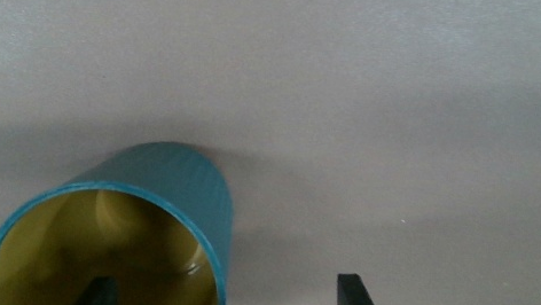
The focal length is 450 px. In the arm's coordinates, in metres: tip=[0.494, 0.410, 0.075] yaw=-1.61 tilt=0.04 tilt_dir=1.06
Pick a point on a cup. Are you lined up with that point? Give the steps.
Cup: at (174, 188)
Spot straight below the gripper: (227, 288)
Gap right in the picture ≈ -0.016 m
Gap up in the picture ≈ 0.040 m
Picture right, in the arm's axes = (cos(yaw), sin(yaw)) = (cos(-1.61), sin(-1.61)) = (-0.039, -0.999)
Picture up, in the arm's axes = (-sin(yaw), cos(yaw)) = (0.999, -0.039)
Move = gap right * picture right + gap up * picture up = -0.016 * (-0.039, -0.999) + 0.040 * (0.999, -0.039) = (0.041, 0.014) m
Goal = tip + move = (0.494, 0.410) + (0.041, 0.014) = (0.535, 0.424) m
Length of the move = sqrt(0.041^2 + 0.014^2) = 0.043 m
Lined up (within 0.02 m)? 0.043 >= 0.02, so no
